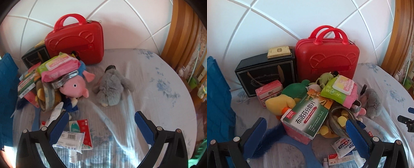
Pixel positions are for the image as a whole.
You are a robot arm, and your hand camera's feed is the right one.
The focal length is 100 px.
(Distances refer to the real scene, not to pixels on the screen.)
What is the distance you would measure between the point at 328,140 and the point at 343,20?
62.3cm

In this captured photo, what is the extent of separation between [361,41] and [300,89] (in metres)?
0.59

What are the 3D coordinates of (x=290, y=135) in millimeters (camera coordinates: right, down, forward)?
(-63, 169, 281)

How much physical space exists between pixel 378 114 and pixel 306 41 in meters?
0.46

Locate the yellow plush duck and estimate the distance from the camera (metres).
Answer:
(279,103), 0.309 metres

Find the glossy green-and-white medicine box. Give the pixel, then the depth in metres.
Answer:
(305, 118), 0.225 metres

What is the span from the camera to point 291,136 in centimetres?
28.8

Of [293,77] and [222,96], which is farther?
[293,77]

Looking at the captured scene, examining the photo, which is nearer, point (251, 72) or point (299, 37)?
point (251, 72)

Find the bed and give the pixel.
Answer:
[388, 85]

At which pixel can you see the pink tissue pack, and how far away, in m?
[268,91], 0.373 m

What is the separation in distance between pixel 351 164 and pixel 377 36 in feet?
2.92

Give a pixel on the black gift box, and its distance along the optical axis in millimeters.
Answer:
(265, 72), 384 millimeters

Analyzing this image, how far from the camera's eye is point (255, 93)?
441mm

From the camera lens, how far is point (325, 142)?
30.4 cm

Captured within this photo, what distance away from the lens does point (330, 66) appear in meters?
0.40

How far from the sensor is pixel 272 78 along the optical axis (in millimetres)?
410

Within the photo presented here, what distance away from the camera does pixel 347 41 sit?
386mm

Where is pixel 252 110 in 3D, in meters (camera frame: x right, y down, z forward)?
(-0.274, 0.125, 0.386)

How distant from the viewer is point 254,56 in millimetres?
410

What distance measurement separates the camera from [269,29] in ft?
1.26

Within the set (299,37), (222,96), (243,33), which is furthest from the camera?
(299,37)
